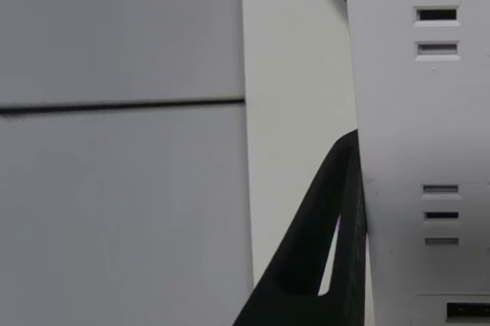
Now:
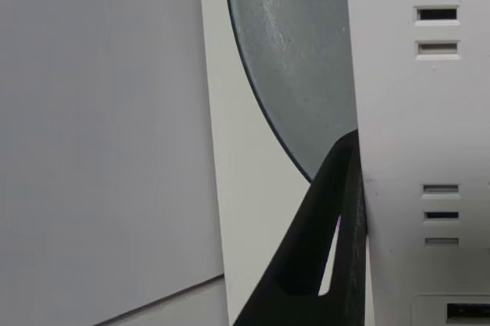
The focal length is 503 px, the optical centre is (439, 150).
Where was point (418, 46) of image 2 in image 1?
moved
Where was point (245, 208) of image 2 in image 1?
[268, 33]
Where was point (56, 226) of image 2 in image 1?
[106, 2]
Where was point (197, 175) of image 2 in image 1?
out of view
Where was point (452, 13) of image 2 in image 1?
moved
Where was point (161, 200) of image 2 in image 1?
[194, 11]
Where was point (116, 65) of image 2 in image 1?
out of view
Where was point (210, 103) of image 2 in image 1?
out of view
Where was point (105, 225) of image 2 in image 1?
[146, 16]
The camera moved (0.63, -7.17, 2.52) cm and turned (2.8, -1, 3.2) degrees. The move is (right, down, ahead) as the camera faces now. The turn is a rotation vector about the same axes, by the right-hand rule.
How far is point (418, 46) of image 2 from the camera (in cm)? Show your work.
Match in image 1: it moved, so can't triangulate
Estimated depth ≈ 9.5 cm
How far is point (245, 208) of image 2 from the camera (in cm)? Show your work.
Match in image 1: (268, 33)
Lens distortion: small
Without the rotation = (268, 33) rotated by (-2.8, 1, -3.2) degrees = (274, 69)
Disparity in y = 69 - 208 = -139 px
Pixels from centre = 69 - 150 = -81 px
Depth = (focal length · move down - pixels from centre · move ahead) / disparity = (503 · (-7.17) - (-81) · 2.52) / (-139) = (-3606.51 - (-204.12)) / (-139) = -3402.39 / (-139) = 24.5 cm
